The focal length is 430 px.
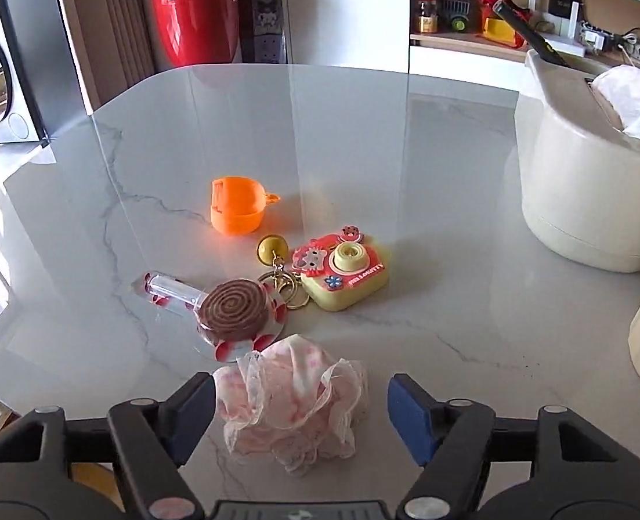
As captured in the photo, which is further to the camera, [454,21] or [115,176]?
[454,21]

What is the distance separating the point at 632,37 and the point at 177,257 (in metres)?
1.855

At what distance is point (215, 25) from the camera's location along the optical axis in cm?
115.7

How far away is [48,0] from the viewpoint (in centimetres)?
105.2

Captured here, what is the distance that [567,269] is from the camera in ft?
0.988

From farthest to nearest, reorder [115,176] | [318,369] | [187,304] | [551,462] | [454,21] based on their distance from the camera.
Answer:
[454,21]
[115,176]
[187,304]
[318,369]
[551,462]

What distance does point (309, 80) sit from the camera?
1.965 feet

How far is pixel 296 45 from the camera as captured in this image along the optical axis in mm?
1468

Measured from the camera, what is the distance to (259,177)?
15.99 inches

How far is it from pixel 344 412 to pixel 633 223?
0.789 feet

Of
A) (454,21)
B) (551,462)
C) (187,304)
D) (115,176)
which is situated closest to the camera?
(551,462)

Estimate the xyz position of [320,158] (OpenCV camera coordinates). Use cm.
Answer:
(0.1, -10.3, 42.9)

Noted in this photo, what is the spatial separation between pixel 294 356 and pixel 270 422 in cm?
3.8

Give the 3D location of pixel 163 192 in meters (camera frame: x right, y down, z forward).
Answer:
(-0.151, -0.066, 0.398)

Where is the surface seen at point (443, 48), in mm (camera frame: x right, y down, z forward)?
(424, -719, 1304)

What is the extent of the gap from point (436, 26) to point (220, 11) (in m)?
0.736

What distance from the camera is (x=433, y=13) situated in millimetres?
1299

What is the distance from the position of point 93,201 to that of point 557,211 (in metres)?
0.422

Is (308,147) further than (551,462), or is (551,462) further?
(308,147)

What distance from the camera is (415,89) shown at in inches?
22.19

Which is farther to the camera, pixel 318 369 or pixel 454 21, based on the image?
pixel 454 21

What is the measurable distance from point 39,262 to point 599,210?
45.9 centimetres

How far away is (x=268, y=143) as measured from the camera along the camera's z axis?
0.458m
